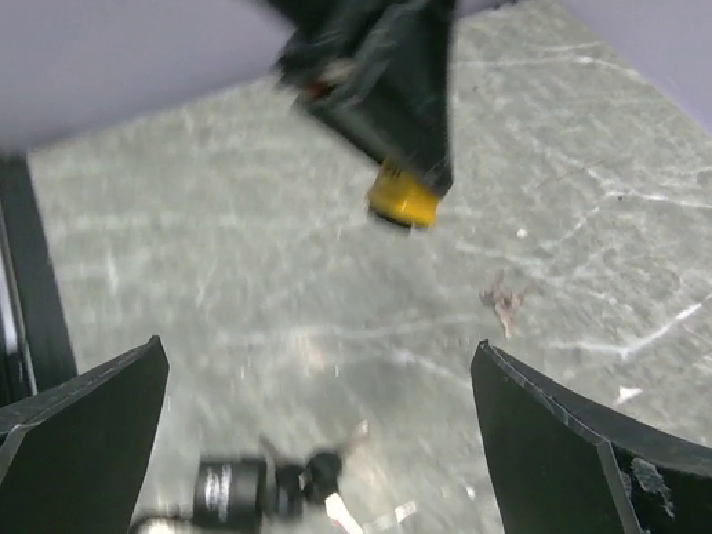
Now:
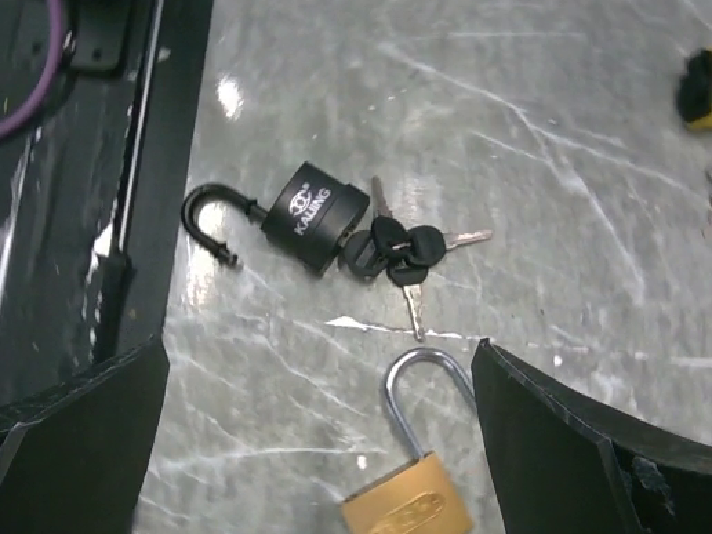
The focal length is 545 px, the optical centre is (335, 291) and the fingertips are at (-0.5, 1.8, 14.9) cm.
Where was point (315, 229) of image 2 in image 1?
[234, 504]
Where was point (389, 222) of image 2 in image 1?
[288, 468]
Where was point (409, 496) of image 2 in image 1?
out of view
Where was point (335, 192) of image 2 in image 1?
[235, 467]
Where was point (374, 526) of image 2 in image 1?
out of view
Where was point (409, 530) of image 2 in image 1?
out of view
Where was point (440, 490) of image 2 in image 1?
out of view
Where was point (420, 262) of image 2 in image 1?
[326, 478]
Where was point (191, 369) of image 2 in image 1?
out of view
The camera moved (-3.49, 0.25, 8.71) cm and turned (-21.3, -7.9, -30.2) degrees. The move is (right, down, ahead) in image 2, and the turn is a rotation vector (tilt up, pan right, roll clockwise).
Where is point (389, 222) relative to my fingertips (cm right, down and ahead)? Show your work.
Match in image 1: (288, 468)
Lens distortion: small
Corrected for the turn = (288, 468) rotated by (21.3, 7.9, 30.2) degrees = (334, 242)
Parallax in x = 334 - 389 = -55 px
Pixels from centre = 334 - 335 = -1 px
Depth = (focal length * move right - pixels from centre * move ahead) / parallax = (545 * (-3.49) - (-1) * 8.71) / (-55) = (-1902.05 - (-8.71)) / (-55) = -1893.34 / (-55) = 34.4 cm
Right of the camera = (x - centre x) * depth / focal length = (389 - 335) * 34.4 / 545 = 3.4 cm
Down from the camera = (y - centre y) * depth / focal length = (222 - 291) * 34.4 / 545 = -4.4 cm
From the fingertips = (right, down, depth) - fingertips = (3.4, -4.4, 34.4) - (-0.5, 1.8, 14.9) = (3.9, -6.2, 19.5) cm
Between the fingers? no
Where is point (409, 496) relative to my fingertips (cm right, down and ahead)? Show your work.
Match in image 1: out of view, so can't triangulate
Estimated depth: about 32.1 cm
Right of the camera = (x - centre x) * depth / focal length = (409 - 335) * 32.1 / 545 = 4.4 cm
Down from the camera = (y - centre y) * depth / focal length = (496 - 291) * 32.1 / 545 = 12.1 cm
From the fingertips = (right, down, depth) - fingertips = (4.4, 12.1, 32.1) - (-0.5, 1.8, 14.9) = (4.9, 10.3, 17.2) cm
Between the fingers? no
